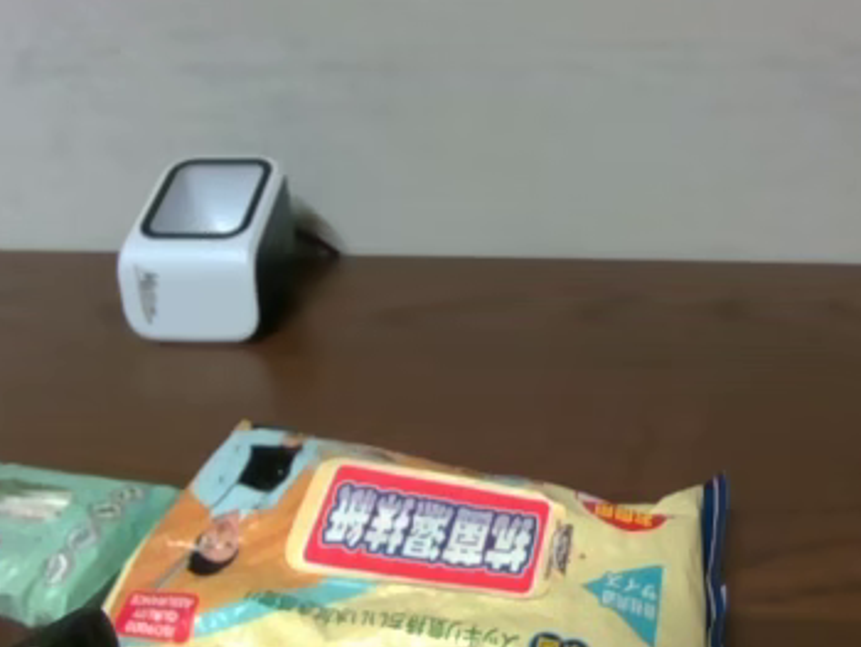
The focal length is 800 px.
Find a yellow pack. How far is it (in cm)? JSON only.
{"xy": [500, 603], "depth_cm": 25.4}
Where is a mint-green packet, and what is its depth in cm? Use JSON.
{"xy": [13, 542], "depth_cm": 30.4}
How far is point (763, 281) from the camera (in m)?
0.552
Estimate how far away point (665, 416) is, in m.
0.418
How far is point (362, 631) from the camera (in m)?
0.251
